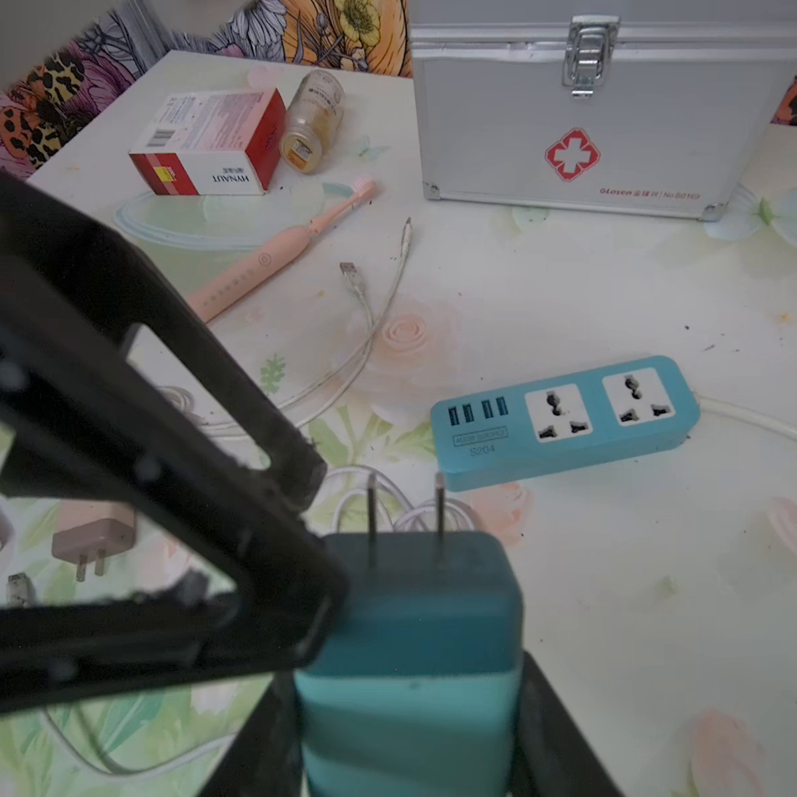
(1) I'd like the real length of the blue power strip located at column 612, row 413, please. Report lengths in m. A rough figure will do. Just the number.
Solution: 0.16
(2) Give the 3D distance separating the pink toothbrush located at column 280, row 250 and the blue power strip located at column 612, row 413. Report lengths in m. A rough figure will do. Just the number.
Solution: 0.30
